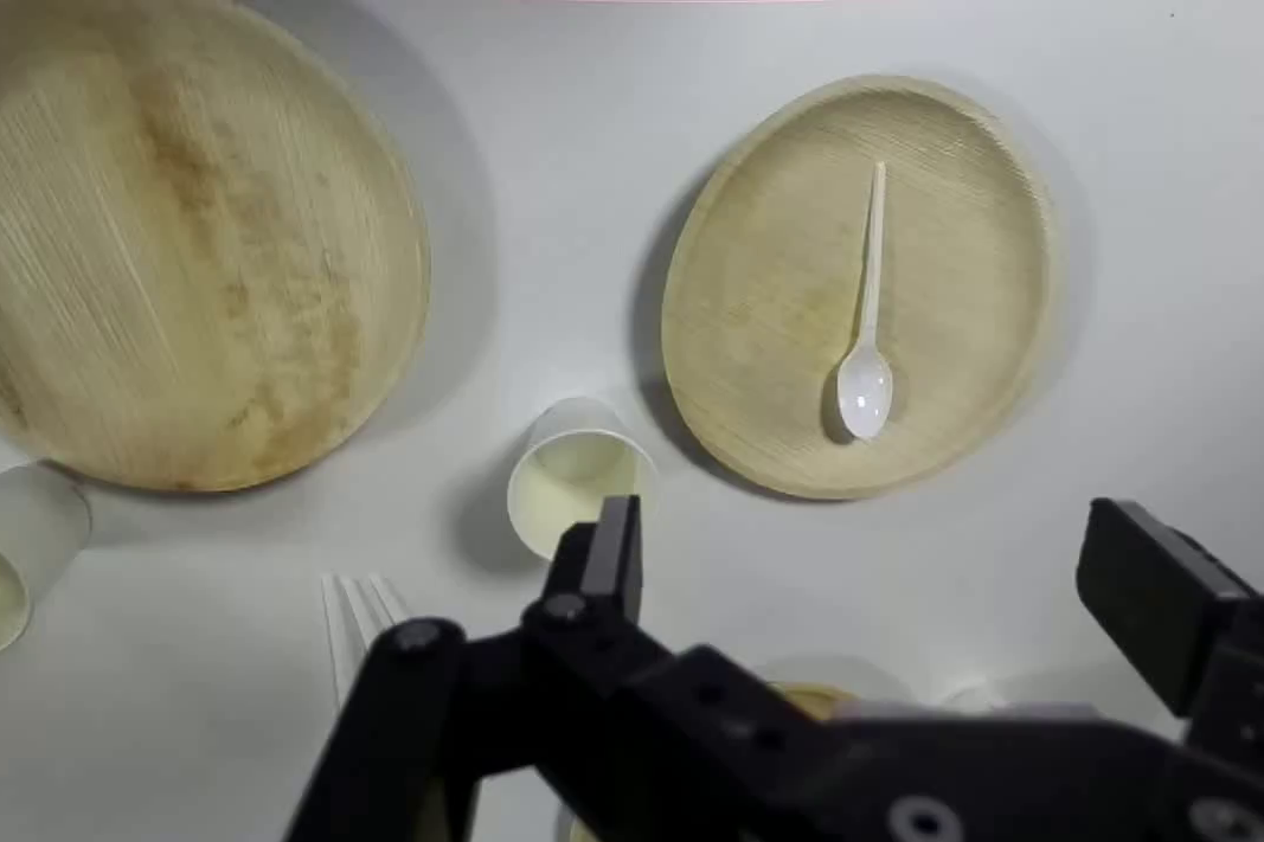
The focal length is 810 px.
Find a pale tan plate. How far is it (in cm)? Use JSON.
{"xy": [757, 297], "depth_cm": 48.0}
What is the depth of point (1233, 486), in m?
0.602
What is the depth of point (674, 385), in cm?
47.5
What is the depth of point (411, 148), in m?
0.425
